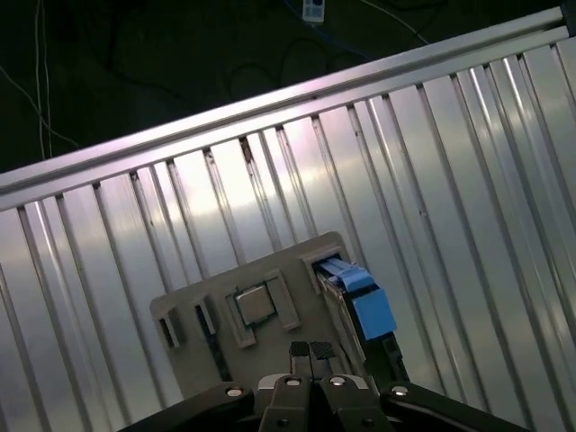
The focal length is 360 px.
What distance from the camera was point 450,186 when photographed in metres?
0.38

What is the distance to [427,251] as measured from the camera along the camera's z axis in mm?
380

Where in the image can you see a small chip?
(255, 306)

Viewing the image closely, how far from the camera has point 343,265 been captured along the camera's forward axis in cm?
26.8

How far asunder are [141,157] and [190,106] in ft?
2.99

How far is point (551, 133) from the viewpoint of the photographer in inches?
15.29

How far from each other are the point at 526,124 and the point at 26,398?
1.975 ft

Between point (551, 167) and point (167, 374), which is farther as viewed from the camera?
point (551, 167)

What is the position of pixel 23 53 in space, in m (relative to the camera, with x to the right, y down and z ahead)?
(-0.891, -0.569, 1.197)

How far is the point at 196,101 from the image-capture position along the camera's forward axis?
1204 millimetres

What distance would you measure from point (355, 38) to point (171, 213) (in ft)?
3.69

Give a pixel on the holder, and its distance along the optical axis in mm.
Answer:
[207,306], 347 mm

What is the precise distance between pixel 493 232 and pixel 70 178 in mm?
452

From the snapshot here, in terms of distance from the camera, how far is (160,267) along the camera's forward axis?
0.37 metres

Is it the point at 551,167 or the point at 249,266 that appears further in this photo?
the point at 551,167

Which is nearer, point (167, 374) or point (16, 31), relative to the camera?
point (167, 374)

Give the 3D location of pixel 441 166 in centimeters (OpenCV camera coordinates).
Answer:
(16.7, -5.9, 38.4)

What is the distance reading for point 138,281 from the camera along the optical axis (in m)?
0.37

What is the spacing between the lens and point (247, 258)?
0.37m
